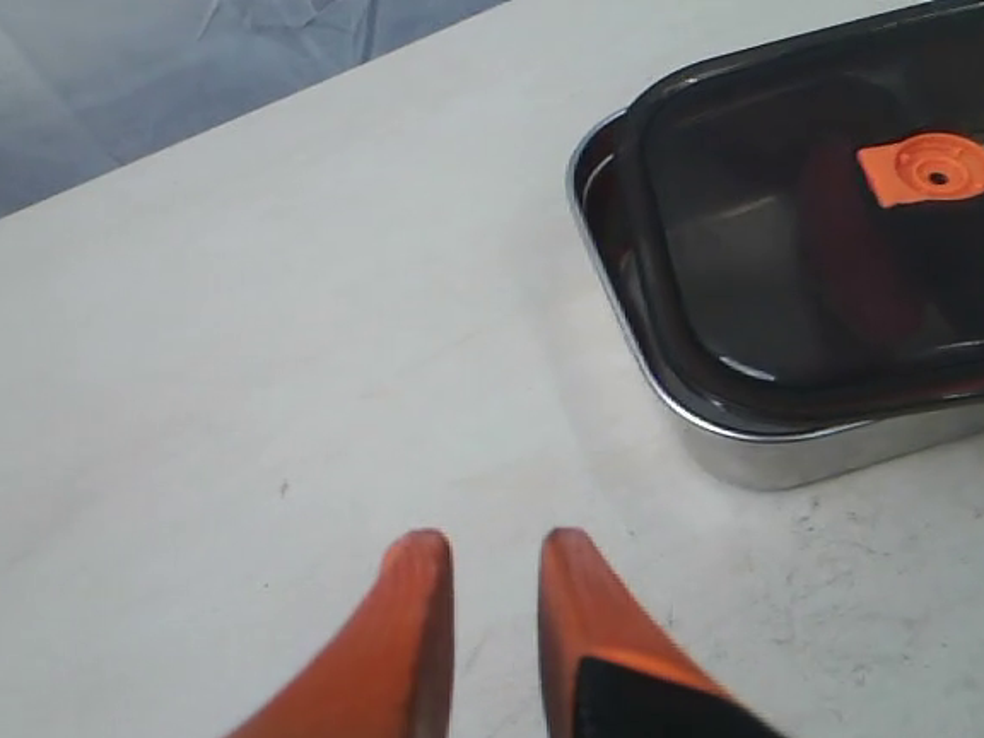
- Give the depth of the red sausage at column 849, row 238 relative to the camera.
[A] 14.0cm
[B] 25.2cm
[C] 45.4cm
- [B] 25.2cm
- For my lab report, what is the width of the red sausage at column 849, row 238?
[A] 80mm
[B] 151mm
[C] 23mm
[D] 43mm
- [C] 23mm
